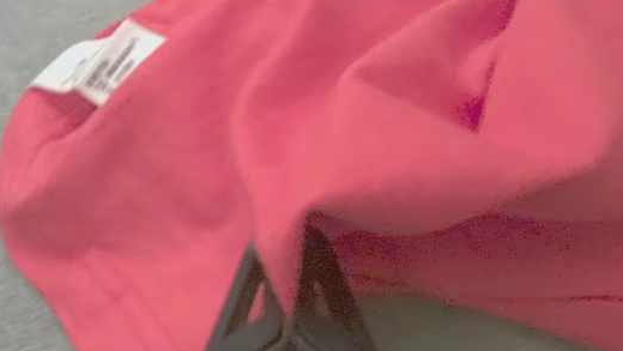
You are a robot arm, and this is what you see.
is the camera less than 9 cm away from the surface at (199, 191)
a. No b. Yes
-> a
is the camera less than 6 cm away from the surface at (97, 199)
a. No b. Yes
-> a
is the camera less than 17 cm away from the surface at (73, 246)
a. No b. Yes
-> b
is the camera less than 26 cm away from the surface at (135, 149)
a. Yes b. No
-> a
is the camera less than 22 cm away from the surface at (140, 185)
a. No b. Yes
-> b
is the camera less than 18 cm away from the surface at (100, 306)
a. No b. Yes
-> b
